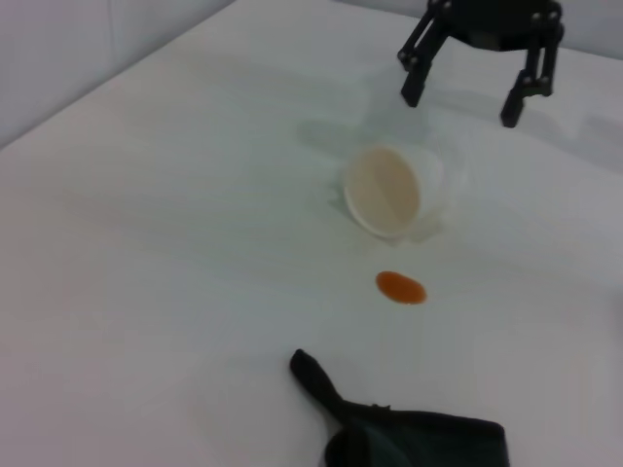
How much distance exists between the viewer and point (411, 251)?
45.4 centimetres

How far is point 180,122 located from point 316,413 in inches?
13.45

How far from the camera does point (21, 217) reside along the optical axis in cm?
43.2

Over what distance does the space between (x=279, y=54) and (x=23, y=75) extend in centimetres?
31.7

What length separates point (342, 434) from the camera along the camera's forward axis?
1.021ft

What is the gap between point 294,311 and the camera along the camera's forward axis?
0.389 meters

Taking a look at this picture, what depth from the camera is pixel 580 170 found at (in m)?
0.583

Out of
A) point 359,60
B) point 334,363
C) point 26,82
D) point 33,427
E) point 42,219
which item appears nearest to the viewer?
point 33,427

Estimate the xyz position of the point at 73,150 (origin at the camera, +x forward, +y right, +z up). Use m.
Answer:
(0.509, -0.197, 0.073)

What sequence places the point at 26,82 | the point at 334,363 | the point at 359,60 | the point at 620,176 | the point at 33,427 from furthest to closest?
the point at 359,60
the point at 620,176
the point at 26,82
the point at 334,363
the point at 33,427

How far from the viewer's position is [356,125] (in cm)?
60.7

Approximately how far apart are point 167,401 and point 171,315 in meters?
0.064

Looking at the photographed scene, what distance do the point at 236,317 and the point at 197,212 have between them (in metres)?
0.115

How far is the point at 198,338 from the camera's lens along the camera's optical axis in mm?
363

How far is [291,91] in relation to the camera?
65.1 cm

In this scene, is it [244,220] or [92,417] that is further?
[244,220]

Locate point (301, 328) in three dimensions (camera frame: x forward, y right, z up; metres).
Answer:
(0.378, -0.002, -0.059)

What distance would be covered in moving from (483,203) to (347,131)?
15.7 cm

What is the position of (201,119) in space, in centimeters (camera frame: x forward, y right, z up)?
(57.9, -10.1, 11.4)

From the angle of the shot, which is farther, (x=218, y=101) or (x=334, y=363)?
(x=218, y=101)

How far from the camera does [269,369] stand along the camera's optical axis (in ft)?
1.149

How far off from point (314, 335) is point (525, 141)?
14.45 inches

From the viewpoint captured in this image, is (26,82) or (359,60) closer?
(26,82)
